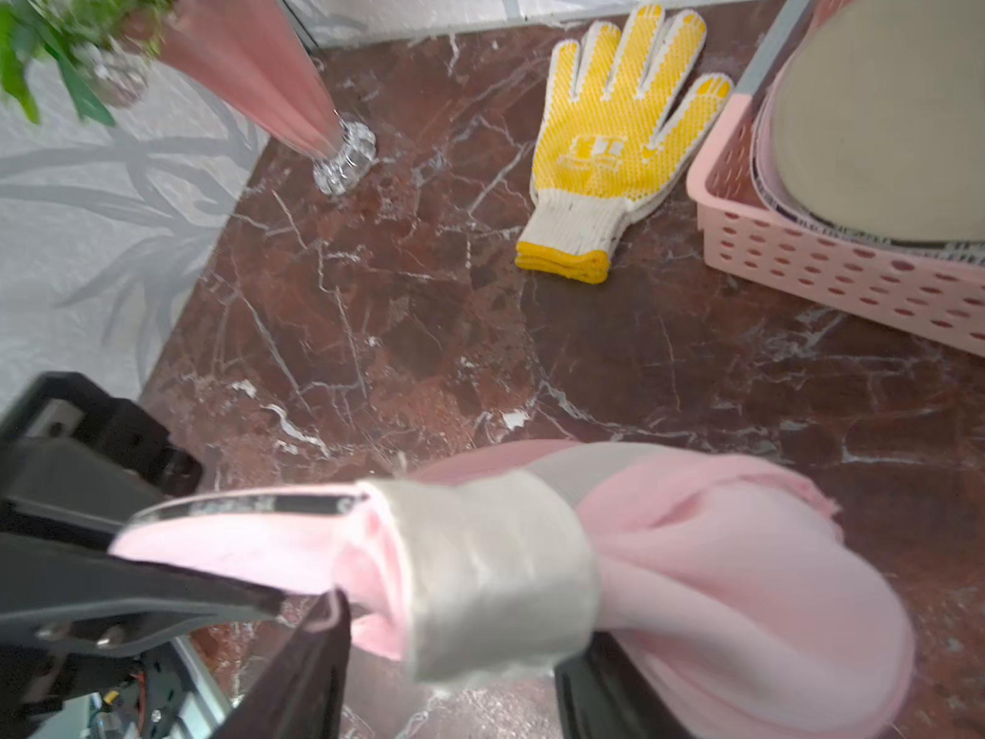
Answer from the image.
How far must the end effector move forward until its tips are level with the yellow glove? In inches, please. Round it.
13 inches
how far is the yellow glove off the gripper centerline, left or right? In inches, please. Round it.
right 5 inches
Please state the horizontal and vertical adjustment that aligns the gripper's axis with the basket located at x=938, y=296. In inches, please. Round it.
right 9 inches / up 1 inch
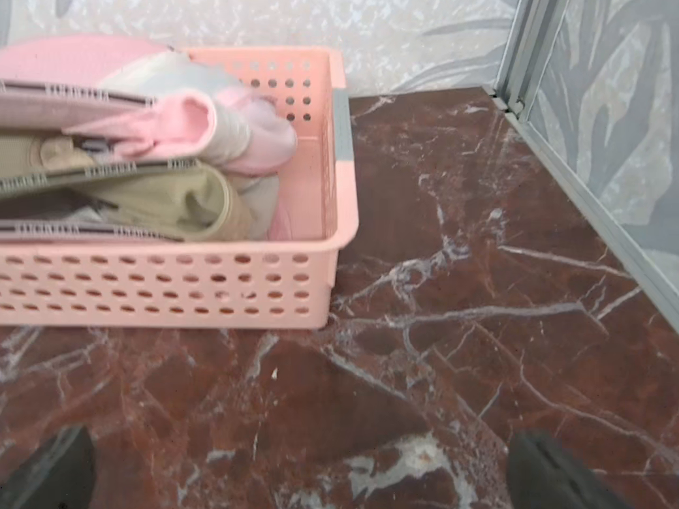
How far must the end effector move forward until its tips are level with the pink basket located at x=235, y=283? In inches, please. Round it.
5 inches
